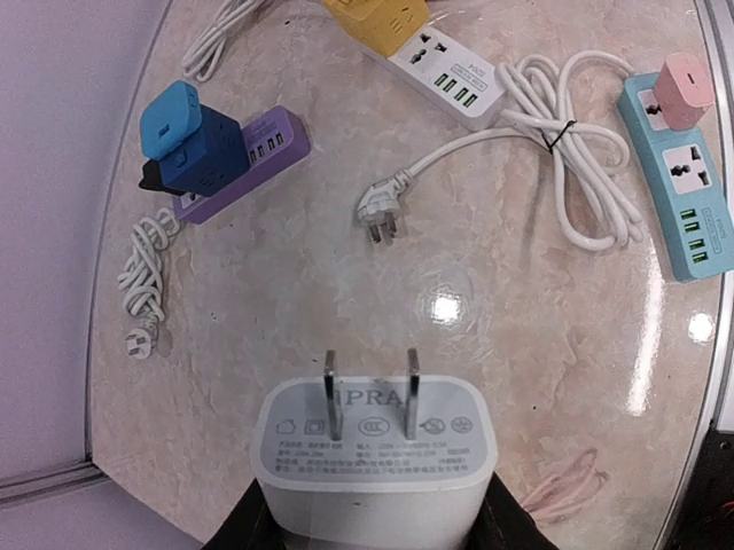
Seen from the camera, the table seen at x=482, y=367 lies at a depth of 0.296 m.
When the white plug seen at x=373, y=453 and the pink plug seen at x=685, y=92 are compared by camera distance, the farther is the pink plug.
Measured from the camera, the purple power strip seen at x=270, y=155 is 0.347 m away.
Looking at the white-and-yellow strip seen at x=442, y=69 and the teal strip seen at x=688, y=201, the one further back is the white-and-yellow strip.
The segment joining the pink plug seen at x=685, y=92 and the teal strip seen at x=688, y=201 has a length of 0.076 m.
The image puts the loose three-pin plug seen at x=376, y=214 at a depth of 0.309 m.
